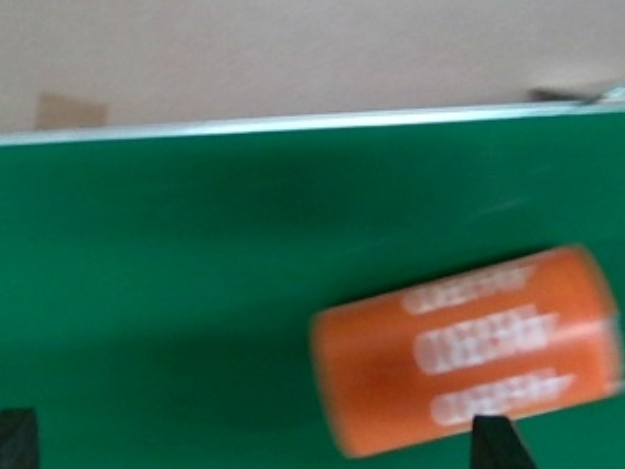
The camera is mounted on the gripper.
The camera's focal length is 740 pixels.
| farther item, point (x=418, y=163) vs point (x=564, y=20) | Point (x=564, y=20) |
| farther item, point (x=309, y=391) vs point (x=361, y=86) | Point (x=361, y=86) |
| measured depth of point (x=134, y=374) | 25.1 cm |
